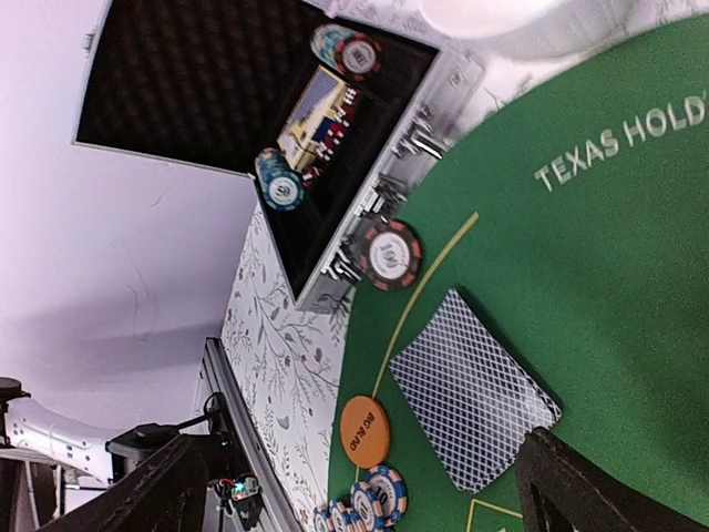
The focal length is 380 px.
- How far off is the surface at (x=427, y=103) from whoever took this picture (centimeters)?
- 19.7 cm
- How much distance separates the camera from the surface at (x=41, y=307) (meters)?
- 0.433 m
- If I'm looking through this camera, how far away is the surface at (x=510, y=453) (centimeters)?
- 14.4 cm
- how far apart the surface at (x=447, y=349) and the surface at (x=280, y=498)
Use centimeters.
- 26.7 cm
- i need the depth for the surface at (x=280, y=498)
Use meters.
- 0.327 m
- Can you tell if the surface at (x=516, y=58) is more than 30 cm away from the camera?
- No
